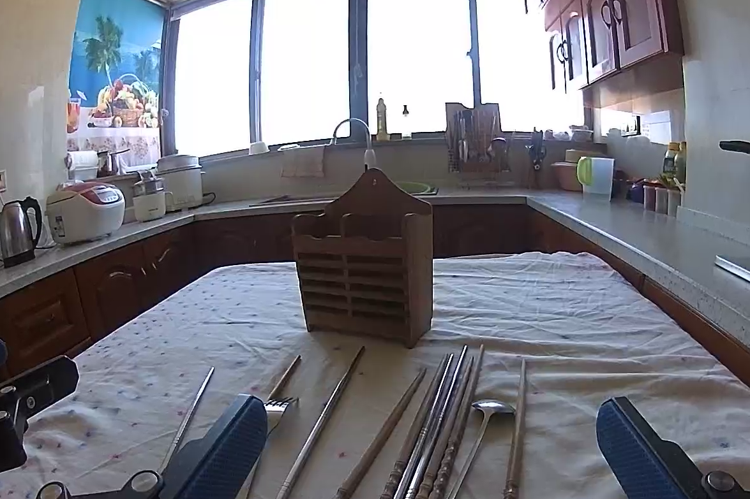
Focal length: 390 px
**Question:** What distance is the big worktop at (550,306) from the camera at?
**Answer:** about 19.8 inches

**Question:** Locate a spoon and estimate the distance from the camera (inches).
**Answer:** (492,407), 11.6 inches

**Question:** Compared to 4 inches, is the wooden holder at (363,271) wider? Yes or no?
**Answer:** yes

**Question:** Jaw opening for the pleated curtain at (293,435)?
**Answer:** not visible

